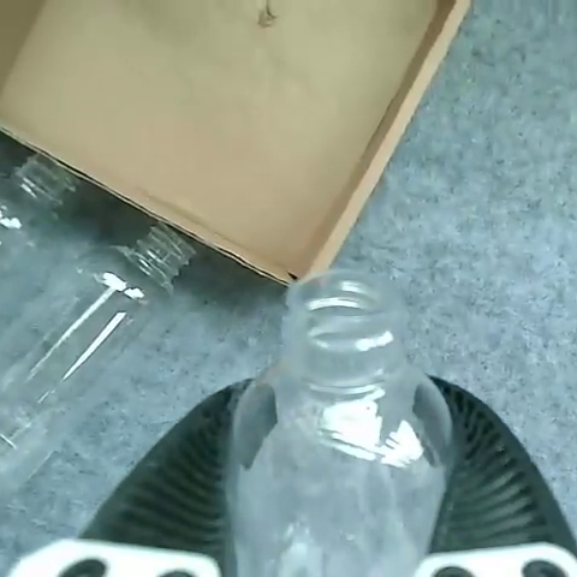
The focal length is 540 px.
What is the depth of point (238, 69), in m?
0.231
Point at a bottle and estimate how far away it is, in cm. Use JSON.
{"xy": [41, 378], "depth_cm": 22.3}
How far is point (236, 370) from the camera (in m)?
0.235
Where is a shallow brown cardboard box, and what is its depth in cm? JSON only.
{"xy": [249, 129], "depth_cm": 23.2}
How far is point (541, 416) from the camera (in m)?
0.256
